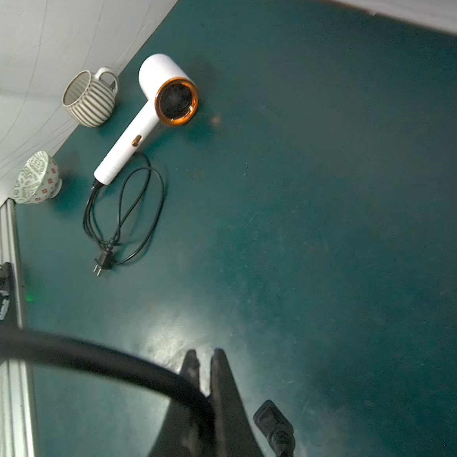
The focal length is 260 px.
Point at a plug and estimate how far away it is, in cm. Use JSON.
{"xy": [104, 263], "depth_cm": 39.0}
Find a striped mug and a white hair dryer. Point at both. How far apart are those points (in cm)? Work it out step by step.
Striped mug: pixel (88, 95), depth ≈ 50.2 cm
White hair dryer: pixel (169, 90), depth ≈ 38.7 cm
Gap across the image ≈ 17.3 cm
Depth gap = 50.2 − 38.7 = 11.5 cm
Total distance = √(gap across the image² + depth gap²) = √(17.3² + 11.5²) = 20.8 cm
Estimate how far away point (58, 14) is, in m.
0.560
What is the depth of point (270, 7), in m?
0.408
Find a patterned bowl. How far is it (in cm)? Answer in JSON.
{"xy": [39, 181], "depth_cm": 49.5}
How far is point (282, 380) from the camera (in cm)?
23.5
